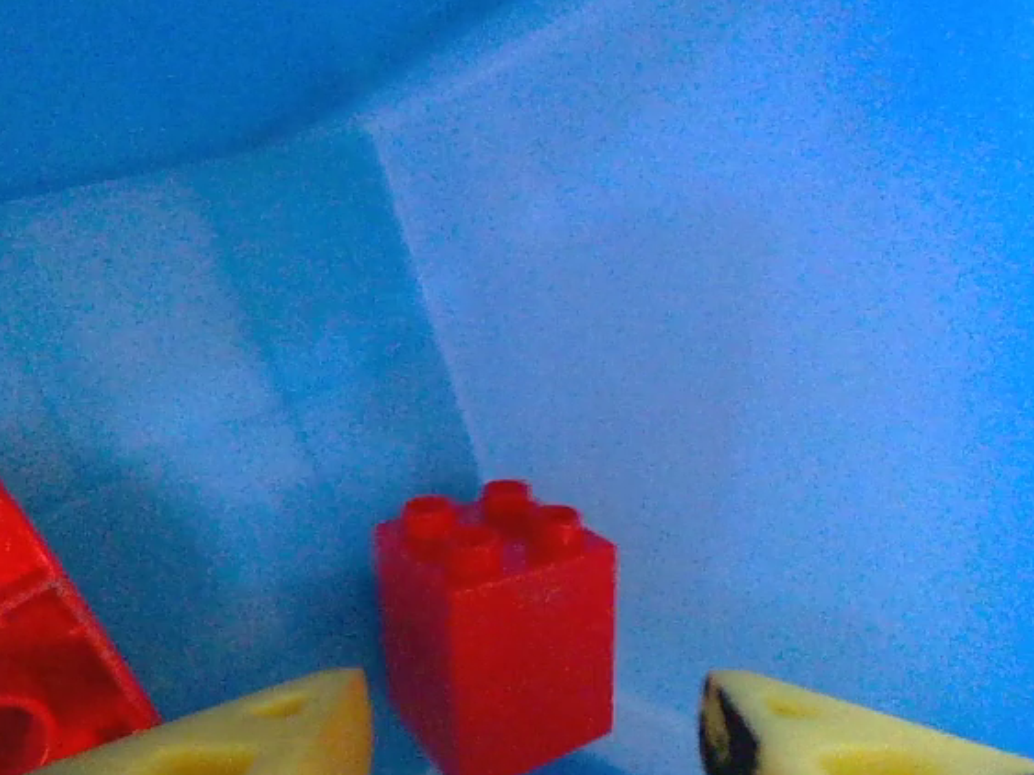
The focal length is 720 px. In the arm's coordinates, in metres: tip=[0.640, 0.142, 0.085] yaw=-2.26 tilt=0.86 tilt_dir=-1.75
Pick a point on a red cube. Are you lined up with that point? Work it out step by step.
Red cube: pixel (496, 628)
Going straight down, the gripper lands at: (452, 673)
Gap right in the picture ~ 0.005 m
Gap up in the picture ~ 0.007 m
Picture right, in the arm's axes = (cos(yaw), sin(yaw)) = (cos(-2.26), sin(-2.26)) = (-0.636, -0.772)
Picture up, in the arm's axes = (-sin(yaw), cos(yaw)) = (0.772, -0.636)
Move = gap right * picture right + gap up * picture up = 0.005 * (-0.636, -0.772) + 0.007 * (0.772, -0.636) = (0.002, -0.008) m
Target = tip + move = (0.640, 0.142) + (0.002, -0.008) = (0.642, 0.134) m
Length of the move = sqrt(0.002**2 + (-0.008)**2) = 0.008 m
Lined up (within 0.02 m)? 0.008 < 0.02, so yes
